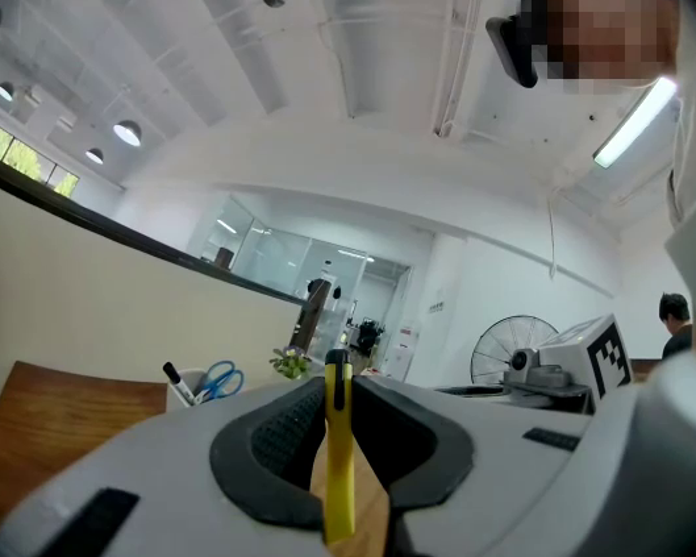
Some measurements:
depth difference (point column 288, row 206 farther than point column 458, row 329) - 2.49 meters
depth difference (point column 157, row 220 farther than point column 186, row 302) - 2.10 meters
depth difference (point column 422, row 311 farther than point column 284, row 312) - 1.87 meters
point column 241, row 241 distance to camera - 3.78 meters
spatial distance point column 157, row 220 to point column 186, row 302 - 3.73 meters
